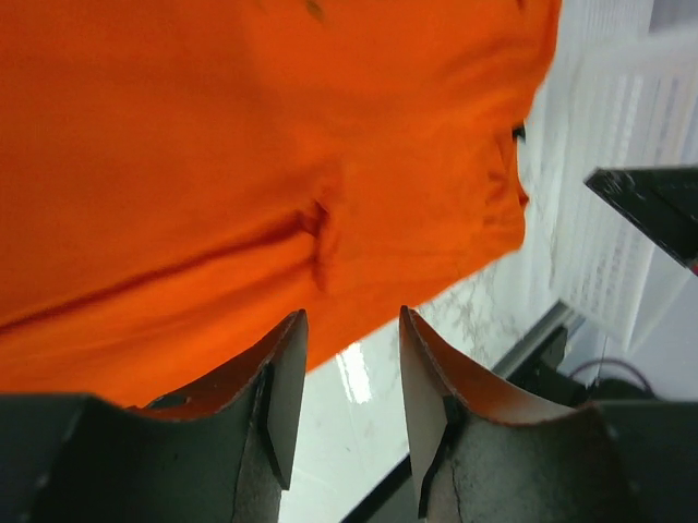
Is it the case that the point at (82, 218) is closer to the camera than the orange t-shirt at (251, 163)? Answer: Yes.
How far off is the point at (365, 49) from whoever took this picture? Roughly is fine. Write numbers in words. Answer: Two hundred twenty-five millimetres.
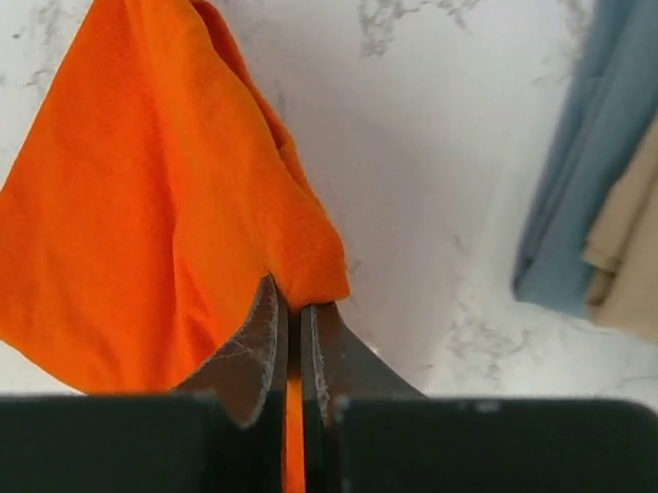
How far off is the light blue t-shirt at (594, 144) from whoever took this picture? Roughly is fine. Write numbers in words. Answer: Two hundred fifty-three millimetres.
